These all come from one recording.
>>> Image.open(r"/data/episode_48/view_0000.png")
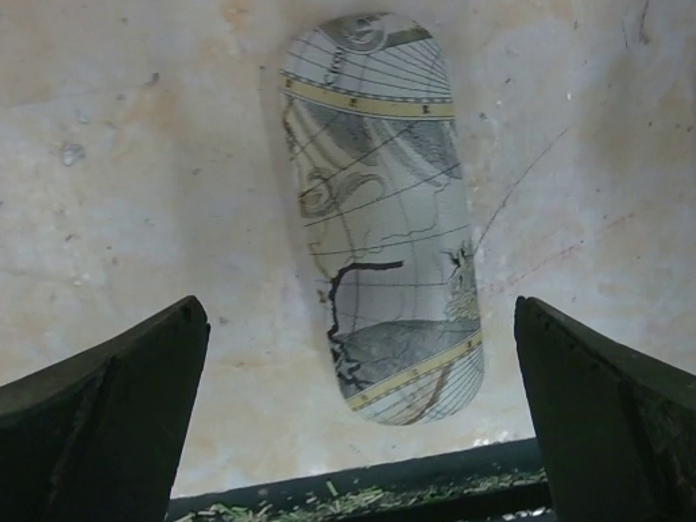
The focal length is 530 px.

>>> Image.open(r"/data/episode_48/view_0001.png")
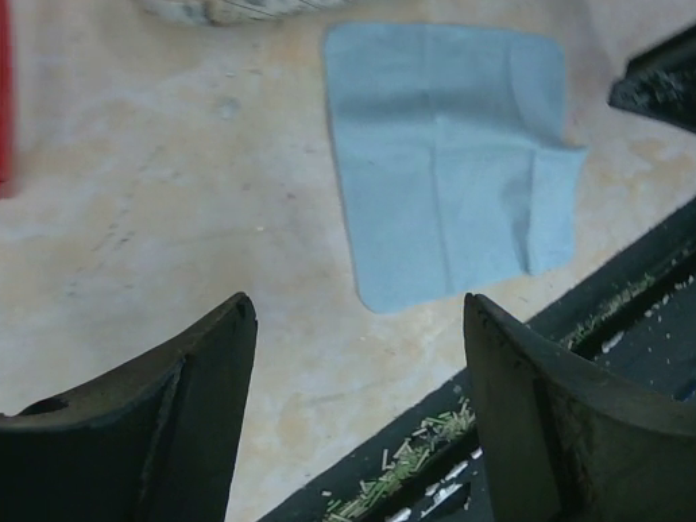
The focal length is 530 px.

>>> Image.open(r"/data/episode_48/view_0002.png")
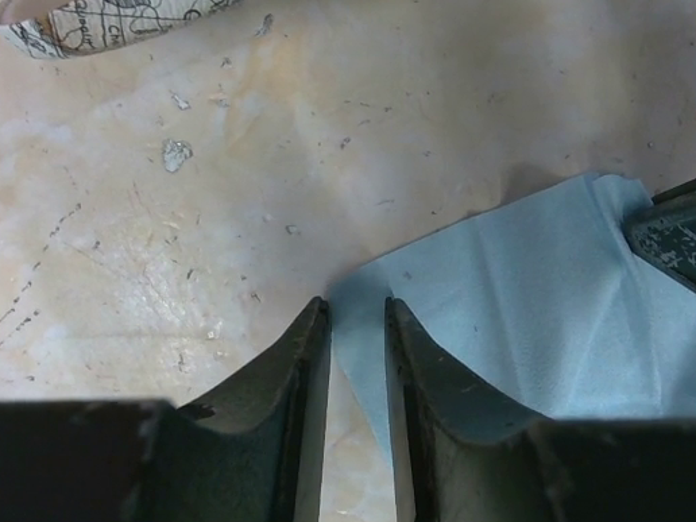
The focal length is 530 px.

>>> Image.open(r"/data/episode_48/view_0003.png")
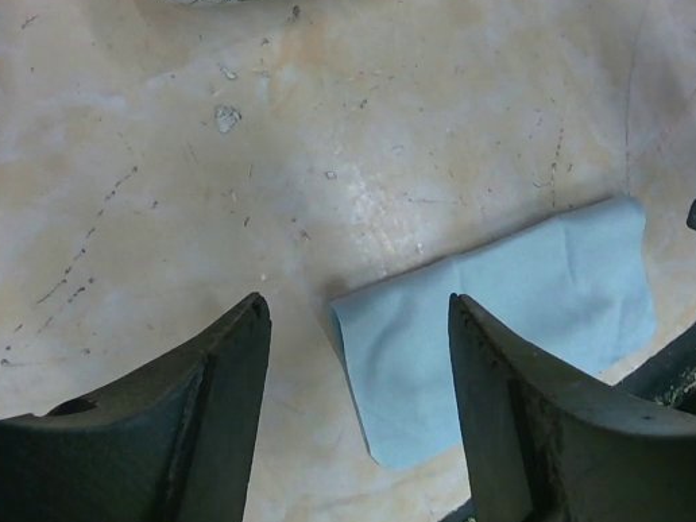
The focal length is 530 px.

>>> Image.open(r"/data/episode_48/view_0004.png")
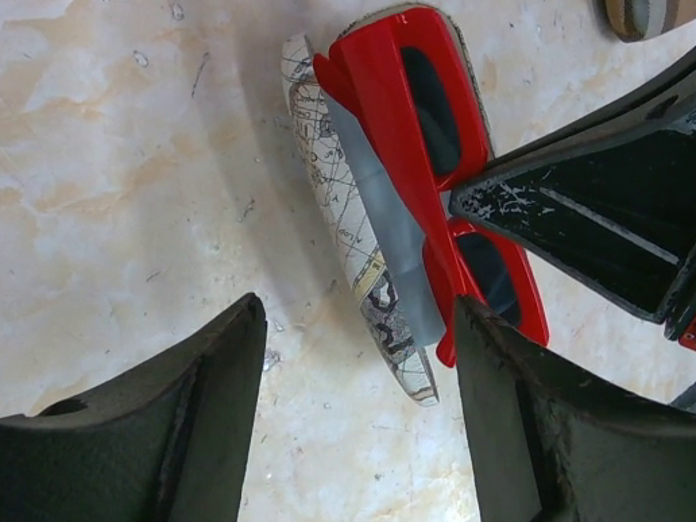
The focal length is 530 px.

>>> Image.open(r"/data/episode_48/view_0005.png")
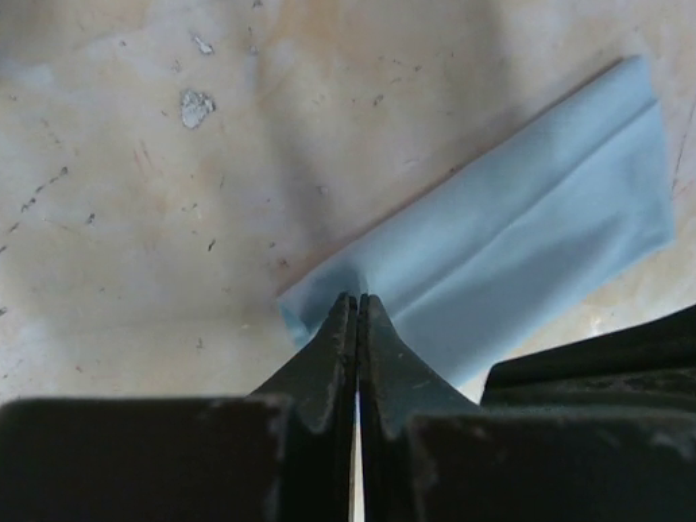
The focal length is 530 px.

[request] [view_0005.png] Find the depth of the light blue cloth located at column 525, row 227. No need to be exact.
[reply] 168 millimeters
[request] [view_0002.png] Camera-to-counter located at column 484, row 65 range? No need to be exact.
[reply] 137 millimeters
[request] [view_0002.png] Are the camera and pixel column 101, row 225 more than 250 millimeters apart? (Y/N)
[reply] N
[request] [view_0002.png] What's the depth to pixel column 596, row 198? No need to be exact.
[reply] 141 millimeters
